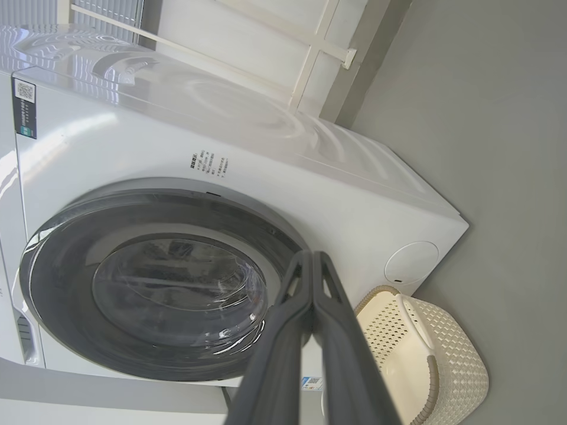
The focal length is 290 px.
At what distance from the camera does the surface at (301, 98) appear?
109.8 cm.
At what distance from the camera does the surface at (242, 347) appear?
56.7 cm.
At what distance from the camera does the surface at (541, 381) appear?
32.4 cm.
